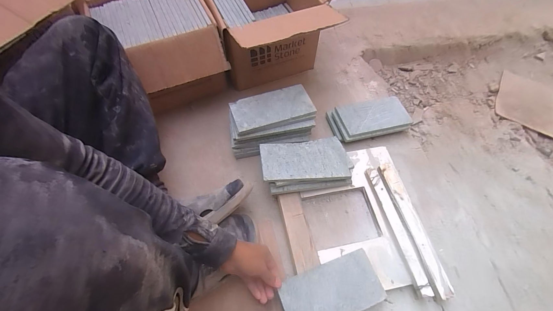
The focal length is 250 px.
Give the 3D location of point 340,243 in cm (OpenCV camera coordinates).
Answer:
(14.2, 19.6, 56.3)

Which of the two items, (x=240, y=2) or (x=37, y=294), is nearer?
(x=37, y=294)

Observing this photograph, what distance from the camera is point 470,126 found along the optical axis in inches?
32.39

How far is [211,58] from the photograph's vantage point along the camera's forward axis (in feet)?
2.044

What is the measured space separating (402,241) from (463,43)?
2.816 feet

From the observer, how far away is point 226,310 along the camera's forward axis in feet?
1.645

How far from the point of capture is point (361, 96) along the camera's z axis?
0.797m

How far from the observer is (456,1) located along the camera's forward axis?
3.363 feet

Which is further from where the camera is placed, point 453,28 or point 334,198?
point 453,28

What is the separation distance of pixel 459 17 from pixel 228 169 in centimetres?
107.1

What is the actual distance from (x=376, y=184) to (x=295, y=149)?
210 mm

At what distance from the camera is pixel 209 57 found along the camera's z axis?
0.623 meters

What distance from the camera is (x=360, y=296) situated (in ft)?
1.602

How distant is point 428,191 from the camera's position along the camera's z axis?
0.640 metres

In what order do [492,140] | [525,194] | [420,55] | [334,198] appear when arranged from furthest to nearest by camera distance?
[420,55] > [492,140] > [525,194] > [334,198]

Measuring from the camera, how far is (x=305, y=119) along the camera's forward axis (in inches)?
24.92

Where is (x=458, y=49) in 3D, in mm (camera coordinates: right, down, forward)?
(697, -406, 968)

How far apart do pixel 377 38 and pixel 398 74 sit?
0.504 ft

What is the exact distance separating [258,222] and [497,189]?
0.672m

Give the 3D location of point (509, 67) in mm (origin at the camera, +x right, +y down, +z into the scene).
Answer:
(905, -340, 983)

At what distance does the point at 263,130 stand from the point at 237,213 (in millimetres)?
208

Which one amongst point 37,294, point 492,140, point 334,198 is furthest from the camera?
point 492,140
